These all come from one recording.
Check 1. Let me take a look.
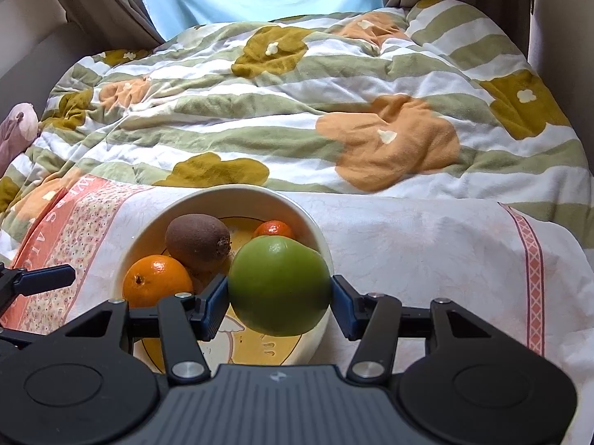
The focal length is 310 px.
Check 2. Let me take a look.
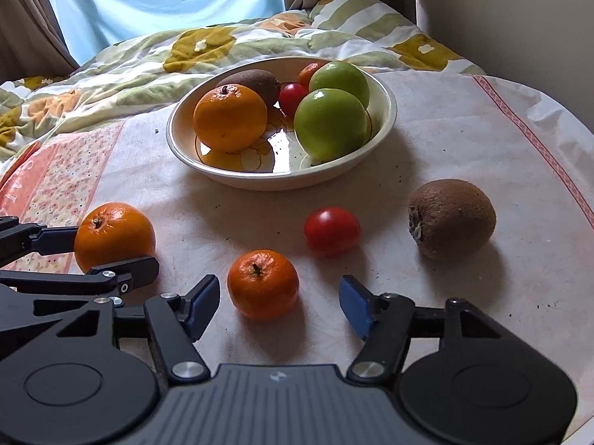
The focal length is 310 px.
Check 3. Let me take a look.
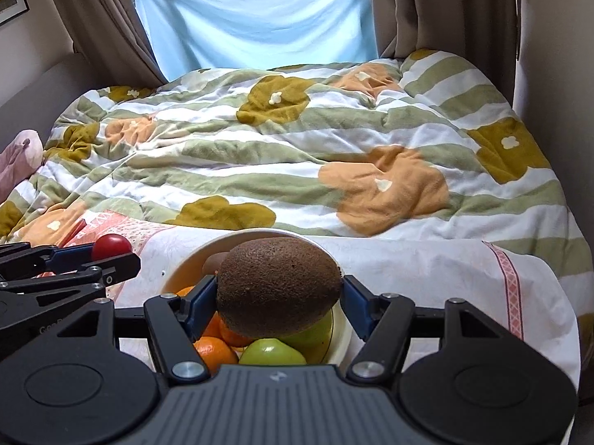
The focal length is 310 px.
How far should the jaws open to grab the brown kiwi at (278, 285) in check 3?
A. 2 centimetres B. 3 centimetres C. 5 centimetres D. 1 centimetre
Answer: C
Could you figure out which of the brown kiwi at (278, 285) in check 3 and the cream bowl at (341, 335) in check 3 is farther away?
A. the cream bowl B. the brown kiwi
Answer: A
